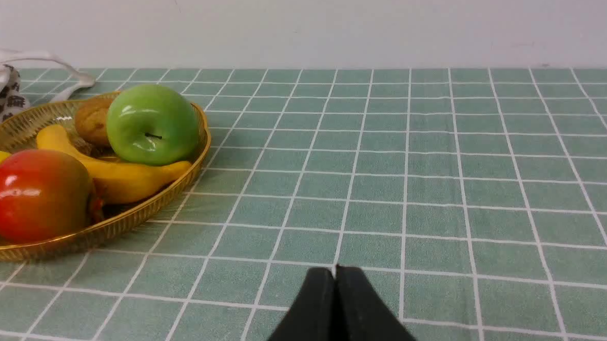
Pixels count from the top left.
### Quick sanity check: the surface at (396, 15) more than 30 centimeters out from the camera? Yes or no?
Yes.

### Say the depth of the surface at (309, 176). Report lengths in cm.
It's 41.7 centimeters away.

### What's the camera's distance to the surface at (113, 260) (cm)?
35.5 centimeters.

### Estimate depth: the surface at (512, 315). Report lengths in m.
0.275 meters.

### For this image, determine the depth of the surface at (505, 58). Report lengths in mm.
Estimated at 559 millimeters.

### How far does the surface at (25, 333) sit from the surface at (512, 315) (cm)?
About 30.8 centimeters.

